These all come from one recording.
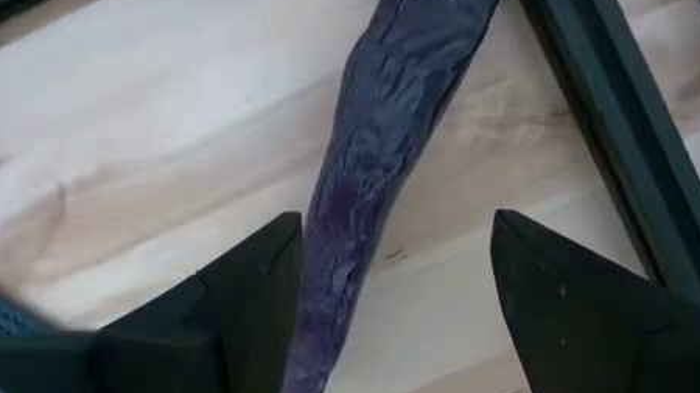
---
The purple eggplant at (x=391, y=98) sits 1.8 inches from the gripper's fingertips.
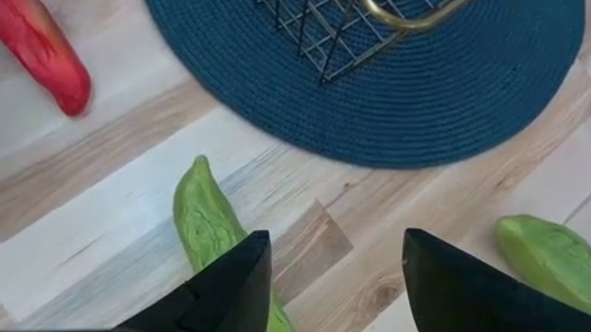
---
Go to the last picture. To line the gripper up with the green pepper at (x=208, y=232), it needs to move 2.3 inches to the left.
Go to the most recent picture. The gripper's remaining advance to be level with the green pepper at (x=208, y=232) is 4.4 inches.
